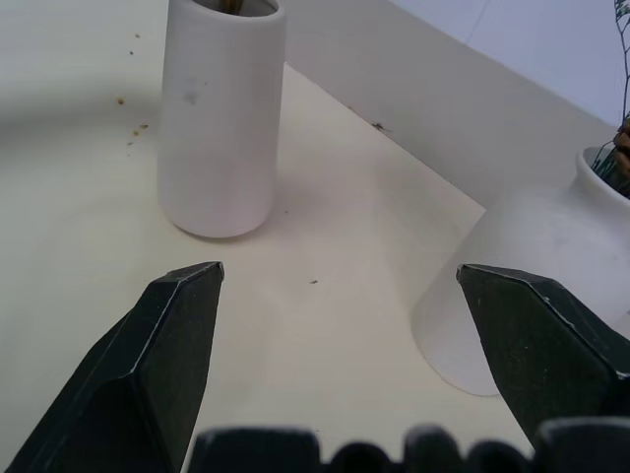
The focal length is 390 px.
Operator: Which is farther away in this picture, pixel [428, 224] or pixel [179, 187]?
Robot: Pixel [428, 224], it's more distant.
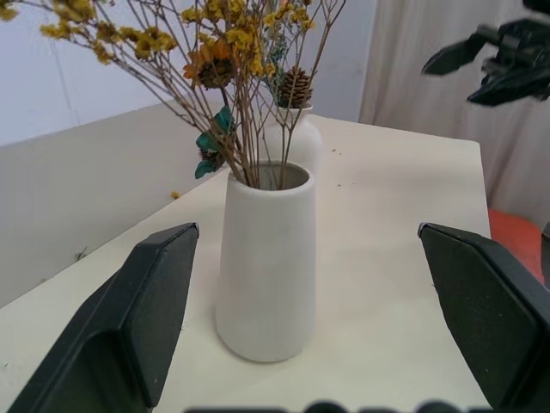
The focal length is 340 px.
Operator: Which is farther away in this picture, pixel [201, 311] or pixel [308, 289]?
Robot: Pixel [201, 311], it's more distant.
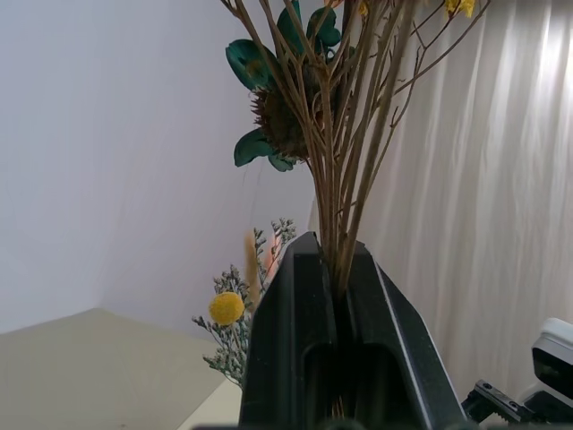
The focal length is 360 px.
Operator: Which is farther away in this picture, pixel [64, 256] or pixel [132, 286]?
Robot: Pixel [132, 286], it's more distant.
